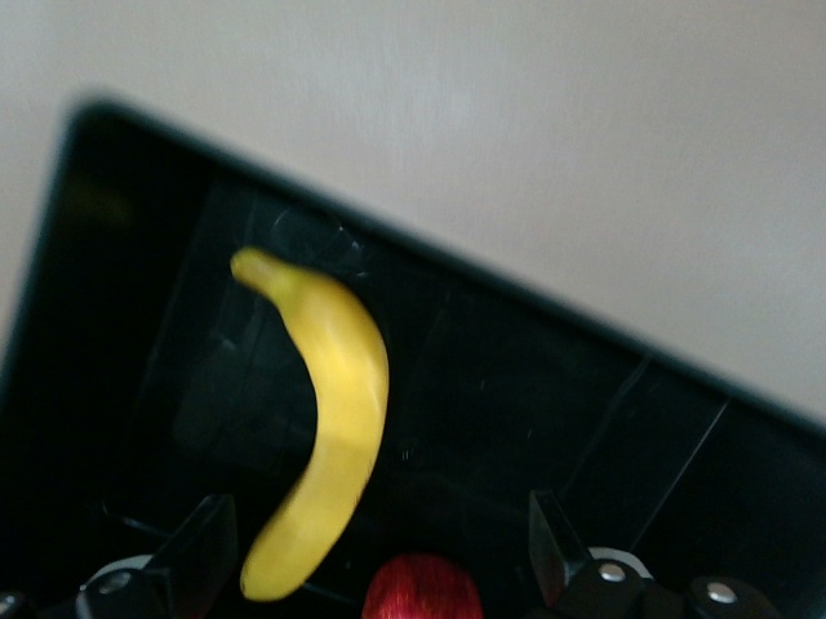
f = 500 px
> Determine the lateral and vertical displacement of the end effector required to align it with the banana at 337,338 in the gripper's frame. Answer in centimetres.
2.7 centimetres left and 4.5 centimetres up.
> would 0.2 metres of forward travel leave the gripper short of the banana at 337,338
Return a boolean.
False
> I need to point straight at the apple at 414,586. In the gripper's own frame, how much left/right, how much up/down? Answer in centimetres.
0.9 centimetres right and 8.8 centimetres down.
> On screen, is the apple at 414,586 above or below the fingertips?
Below.
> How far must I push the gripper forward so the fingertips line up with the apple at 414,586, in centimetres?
Approximately 8.9 centimetres.
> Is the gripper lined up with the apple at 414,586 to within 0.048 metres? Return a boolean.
False
